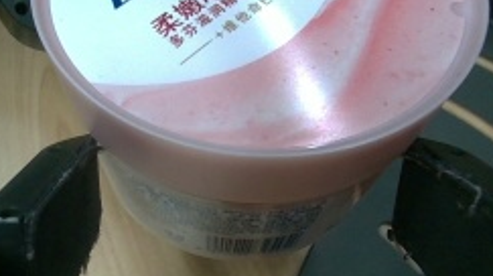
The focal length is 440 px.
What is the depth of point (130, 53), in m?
0.072
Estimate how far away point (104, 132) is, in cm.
7.6
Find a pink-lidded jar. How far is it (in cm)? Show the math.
Pixel: (262, 27)
Opposite edges: (61, 79), (461, 79)
Size in the image = 461 - 61 = 400 px
Actual size ≈ 6.4 cm
Distance from the camera = focal length · actual size / size in the image = 440 · 6.4 / 400 = 7.0 cm
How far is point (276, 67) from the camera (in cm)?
7.0
